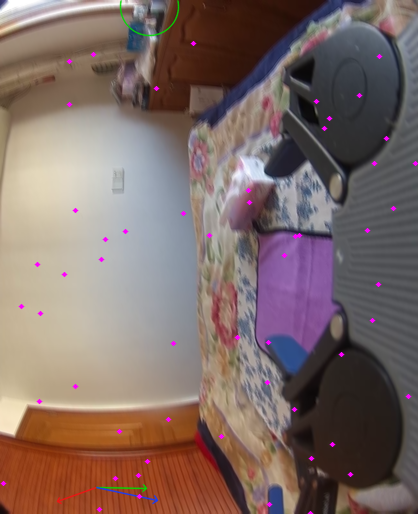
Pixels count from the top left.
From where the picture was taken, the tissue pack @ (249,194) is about 47 cm away.
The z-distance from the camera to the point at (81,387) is 160 cm.
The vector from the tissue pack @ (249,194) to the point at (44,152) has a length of 178 cm.
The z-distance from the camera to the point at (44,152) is 138 cm.
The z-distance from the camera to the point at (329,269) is 32 cm.
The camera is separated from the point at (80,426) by 139 cm.
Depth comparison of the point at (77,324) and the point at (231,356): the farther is the point at (77,324).
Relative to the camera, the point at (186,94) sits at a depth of 137 cm.
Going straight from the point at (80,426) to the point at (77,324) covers 92 cm.
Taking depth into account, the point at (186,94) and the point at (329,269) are 159 cm apart.
